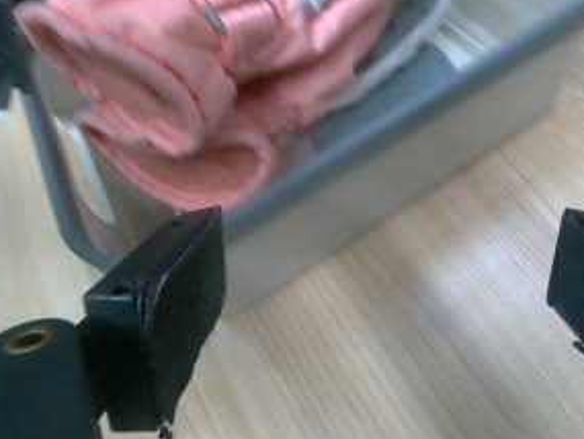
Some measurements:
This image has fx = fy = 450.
Prompt: Which of the two, the point at (486, 181) or the point at (156, 208), is further from the camera?
Response: point at (156, 208)

Prompt: Which of the two, the point at (119, 19) or the point at (525, 386), is further from the camera?
Response: point at (525, 386)

Prompt: Which of the two, the point at (496, 132) or the point at (74, 230), is further from the camera?
Response: point at (496, 132)

